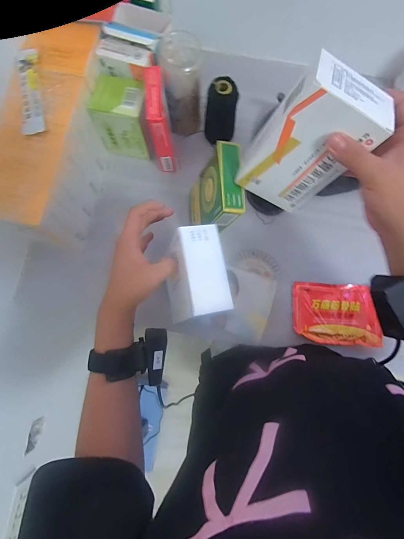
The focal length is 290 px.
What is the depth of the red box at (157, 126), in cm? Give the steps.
Opposite edges: (148, 67), (165, 173)
True size: about 16.8 cm
Size in pixels = sqrt((165 - 148)^2 + (173 - 67)^2) = 107 px
Distance from the camera = focal length * true size / size in pixels = 290 * 16.8 / 107 = 45.5 cm
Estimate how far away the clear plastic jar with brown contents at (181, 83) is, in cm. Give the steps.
Opposite edges: (179, 30), (179, 135)
True size: about 16.9 cm
Size in pixels = 135 - 30 = 105 px
Distance from the camera = focal length * true size / size in pixels = 290 * 16.9 / 105 = 46.7 cm
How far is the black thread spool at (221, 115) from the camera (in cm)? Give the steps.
Opposite edges: (223, 76), (215, 144)
True size: about 11.5 cm
Size in pixels = sqrt((223 - 215)^2 + (144 - 76)^2) = 68 px
Distance from the camera = focal length * true size / size in pixels = 290 * 11.5 / 68 = 49.0 cm
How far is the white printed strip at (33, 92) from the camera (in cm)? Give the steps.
Opposite edges: (27, 49), (34, 135)
True size: about 11.4 cm
Size in pixels = sqrt((34 - 27)^2 + (135 - 49)^2) = 86 px
Distance from the camera = focal length * true size / size in pixels = 290 * 11.4 / 86 = 38.4 cm
